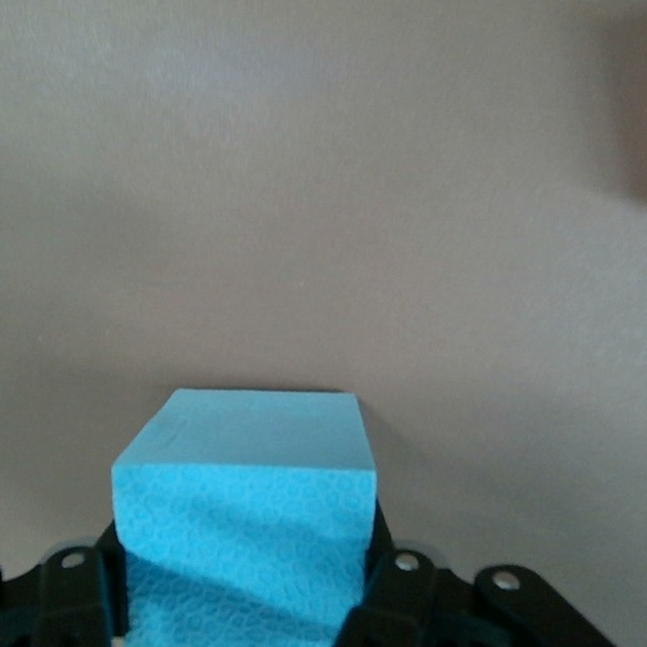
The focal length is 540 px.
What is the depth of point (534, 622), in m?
0.09
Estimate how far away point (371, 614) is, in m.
0.09
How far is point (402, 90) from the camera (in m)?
0.17
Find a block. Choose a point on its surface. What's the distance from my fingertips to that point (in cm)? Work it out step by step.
Where the fingertips would meet: at (259, 511), depth ≈ 16.4 cm
Block: at (245, 488), depth ≈ 11.7 cm
Forward = object depth − fingertip depth = 11.7 − 16.4 = -4.7 cm
Right of the fingertips ≈ 0.0 cm
Down from the fingertips ≈ -2.2 cm
Straight-line distance = √(forward² + right² + down²) = √((-4.7)² + 0.0² + (-2.2)²) = 5.2 cm
